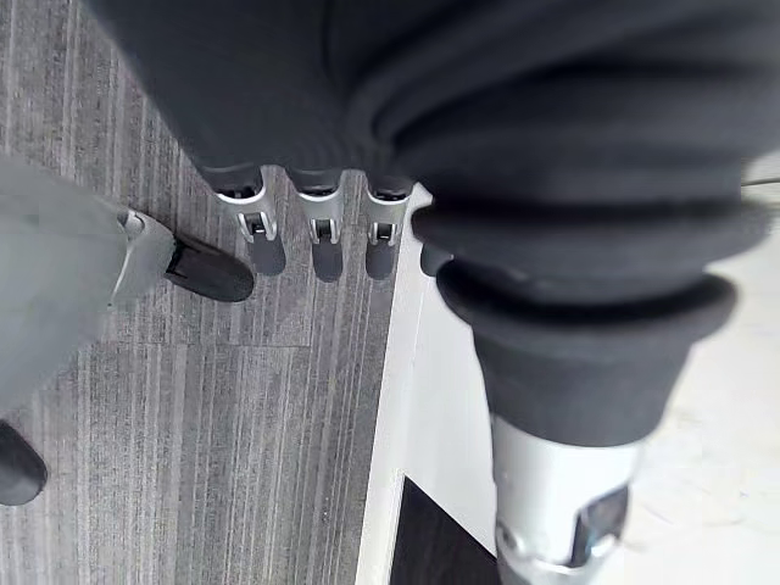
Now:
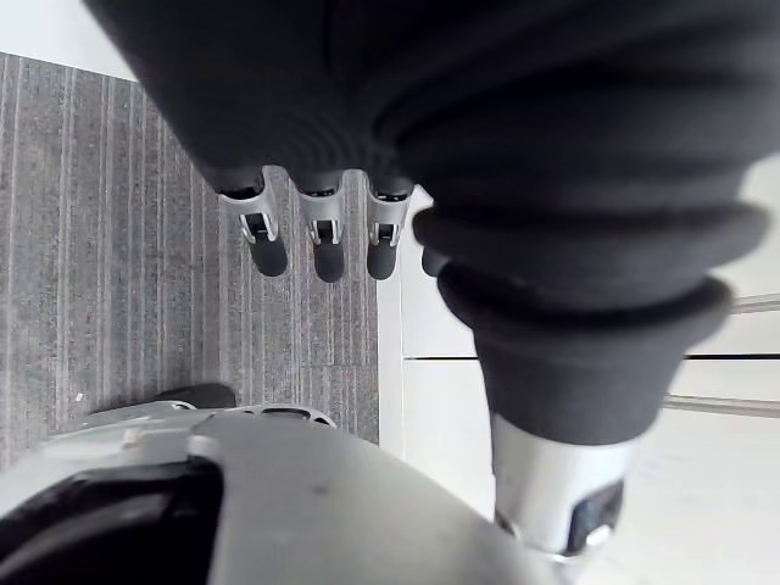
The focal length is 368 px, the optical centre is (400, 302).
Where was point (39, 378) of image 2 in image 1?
[46, 159]
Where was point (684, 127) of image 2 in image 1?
on the gripper
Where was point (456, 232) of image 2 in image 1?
on the gripper
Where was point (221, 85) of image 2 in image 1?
on the gripper
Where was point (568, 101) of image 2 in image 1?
on the gripper
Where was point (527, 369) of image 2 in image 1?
on the gripper
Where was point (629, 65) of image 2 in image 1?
on the gripper
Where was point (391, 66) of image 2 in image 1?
on the gripper
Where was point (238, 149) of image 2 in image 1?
on the gripper
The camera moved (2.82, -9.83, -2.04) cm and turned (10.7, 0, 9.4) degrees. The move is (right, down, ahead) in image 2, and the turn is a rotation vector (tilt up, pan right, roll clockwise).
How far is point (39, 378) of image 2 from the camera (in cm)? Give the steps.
Same point in image 1: (46, 159)
Lens distortion: small
With the camera's turn undone = (46, 159) rotated by (-10.7, 0, -9.4) degrees = (47, 289)
Disparity in y = 289 − 378 = -89 px
Pixels from centre = 289 − 302 = -13 px
Depth = (focal length × move down − pixels from centre × move ahead) ÷ disparity = (368 × (-9.83) − (-13) × (-2.04)) ÷ (-89) = (-3617.44 − 26.52) ÷ (-89) = -3643.96 ÷ (-89) = 40.9 cm
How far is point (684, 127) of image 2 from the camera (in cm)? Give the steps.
Same point in image 1: it moves with the camera, so can't triangulate
Estimated depth ≈ 4.2 cm
